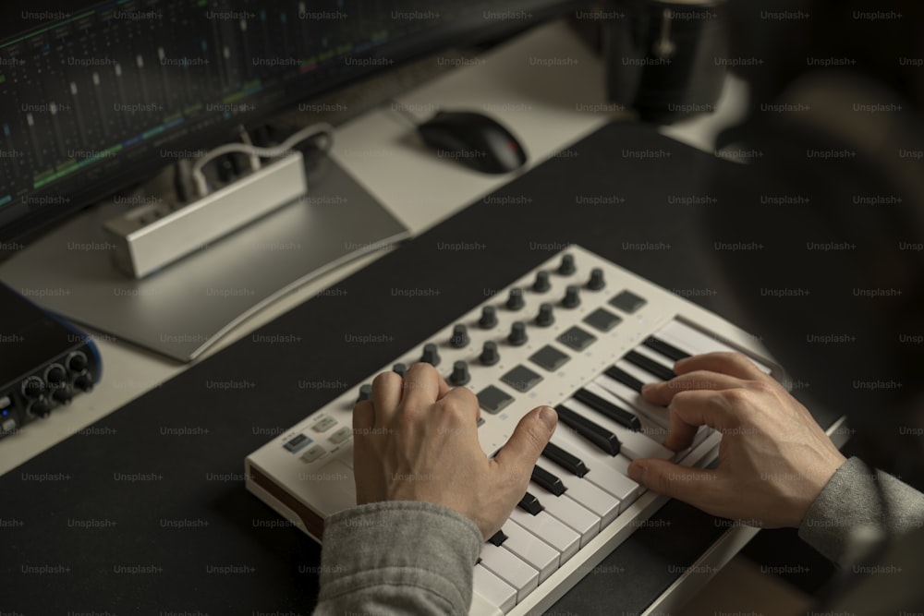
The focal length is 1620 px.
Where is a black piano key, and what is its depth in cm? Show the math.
Position in the image: (608, 409)
Edge pixels: (575, 392), (640, 427)
Span in pixels = sqrt((640 - 575)^2 + (427 - 392)^2) = 74 px
Real span: about 4.7 cm
Distance = focal length * real span / span in pixels = 1620 * 4.7 / 74 = 102.9 cm
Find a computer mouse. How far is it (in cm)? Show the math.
Position in the image: (473, 141)
Edge pixels: (420, 124), (526, 160)
Span in pixels = sqrt((526 - 420)^2 + (160 - 124)^2) = 112 px
Real span: about 8.8 cm
Distance = focal length * real span / span in pixels = 1620 * 8.8 / 112 = 127.3 cm
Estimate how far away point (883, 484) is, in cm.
97.7
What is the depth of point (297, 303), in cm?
115.3
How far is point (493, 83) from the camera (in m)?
1.39
